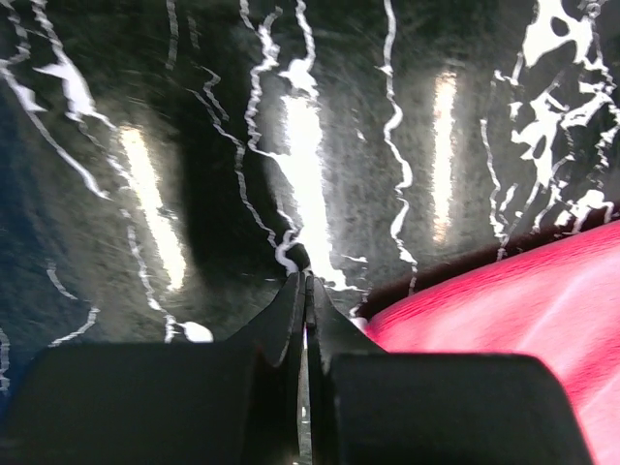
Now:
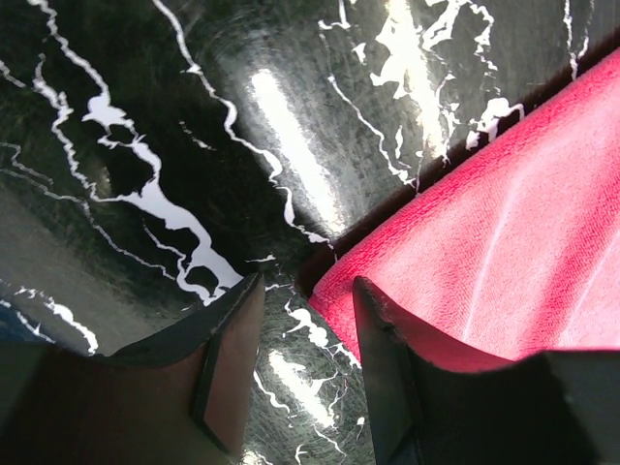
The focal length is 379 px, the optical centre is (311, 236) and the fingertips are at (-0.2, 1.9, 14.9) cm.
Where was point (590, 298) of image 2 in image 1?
[593, 407]
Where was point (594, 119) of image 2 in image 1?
out of view
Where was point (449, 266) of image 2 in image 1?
[492, 336]
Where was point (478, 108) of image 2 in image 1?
[579, 192]
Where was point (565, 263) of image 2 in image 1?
[583, 368]
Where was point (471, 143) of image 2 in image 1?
[560, 221]
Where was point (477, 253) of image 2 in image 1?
[522, 331]
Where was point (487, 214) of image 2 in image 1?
[544, 300]
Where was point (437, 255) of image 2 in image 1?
[486, 322]
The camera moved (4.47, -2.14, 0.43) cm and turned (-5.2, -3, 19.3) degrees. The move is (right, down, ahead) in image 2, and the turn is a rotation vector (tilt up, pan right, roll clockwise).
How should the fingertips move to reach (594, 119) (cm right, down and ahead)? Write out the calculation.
Match in image 1: out of view, so can't triangulate
Depth ≈ 16.1 cm
Right of the camera ≈ 12.2 cm
Down from the camera ≈ -5.0 cm
From the fingertips = (right, down, depth) − fingertips = (12.2, -5.0, 16.1) − (-0.2, 1.9, 14.9) = (12.4, -6.9, 1.2) cm
Between the fingers? no
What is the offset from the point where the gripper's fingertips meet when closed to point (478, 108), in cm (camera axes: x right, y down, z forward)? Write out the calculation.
Match in image 1: (579, 192)
Lens distortion: small
With the camera's turn undone = (579, 192) rotated by (5.2, 3, -19.3) degrees = (579, 59)
Parallax in x = 579 − 478 = 101 px
Pixels from centre = 579 − 311 = 268 px
Depth = (focal length × move right − pixels from centre × move ahead) ÷ parallax = (379 × 4.47 − 268 × 0.43) ÷ 101 = (1694.13 − 115.24) ÷ 101 = 1578.89 ÷ 101 = 15.6 cm
Right of the camera = (x − centre x) × depth ÷ focal length = (478 − 311) × 15.6 ÷ 379 = 6.9 cm
Down from the camera = (y − centre y) × depth ÷ focal length = (108 − 236) × 15.6 ÷ 379 = -5.3 cm
From the fingertips = (right, down, depth) − fingertips = (6.9, -5.3, 15.6) − (-0.2, 1.9, 14.9) = (7.1, -7.2, 0.7) cm
Between the fingers? no
